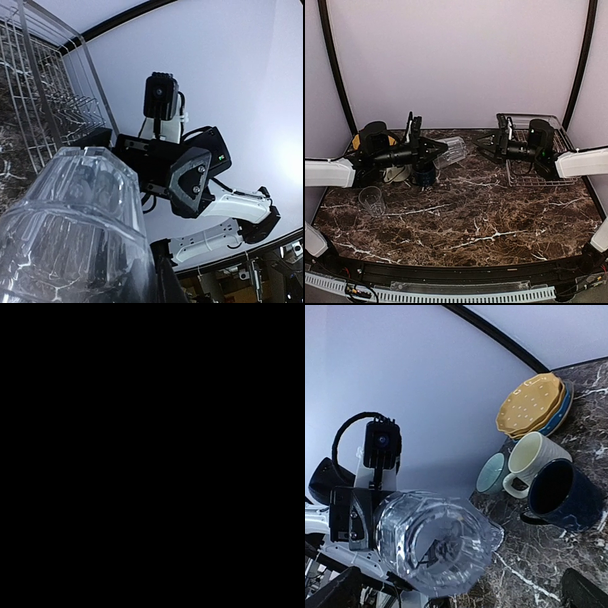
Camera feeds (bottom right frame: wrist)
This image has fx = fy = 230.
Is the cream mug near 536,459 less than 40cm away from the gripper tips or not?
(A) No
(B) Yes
(B) Yes
